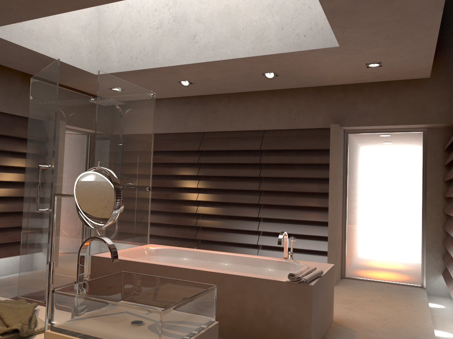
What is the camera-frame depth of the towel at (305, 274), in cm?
289.9
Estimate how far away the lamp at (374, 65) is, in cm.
412.7
